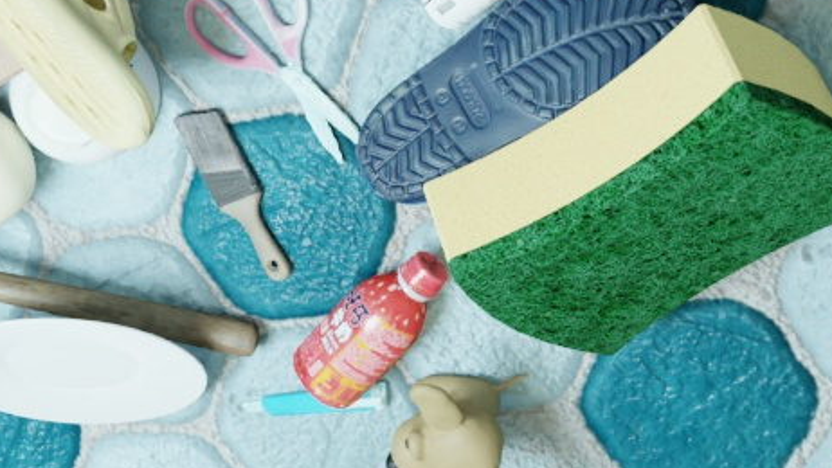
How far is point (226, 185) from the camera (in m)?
1.248
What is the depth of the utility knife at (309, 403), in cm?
129.8
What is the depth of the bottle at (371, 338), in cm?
123.3
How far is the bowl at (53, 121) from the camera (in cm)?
123.4
